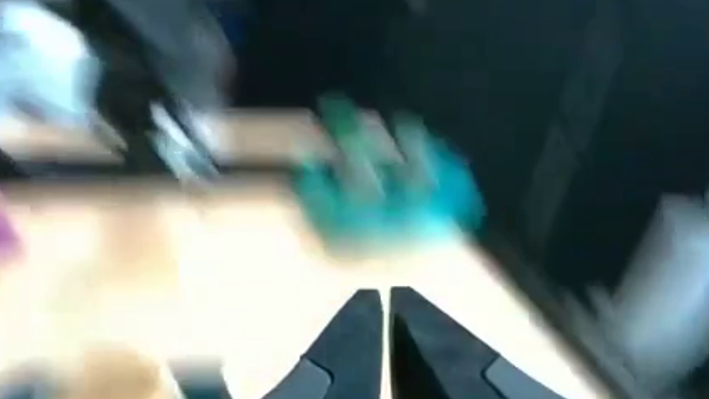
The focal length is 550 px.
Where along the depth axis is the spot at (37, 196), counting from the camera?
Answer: around 59.9 cm
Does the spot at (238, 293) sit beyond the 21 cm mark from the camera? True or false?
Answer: true
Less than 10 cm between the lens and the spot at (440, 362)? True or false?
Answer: true
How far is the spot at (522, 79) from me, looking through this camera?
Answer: around 122.5 cm
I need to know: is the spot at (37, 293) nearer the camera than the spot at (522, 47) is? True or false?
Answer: true
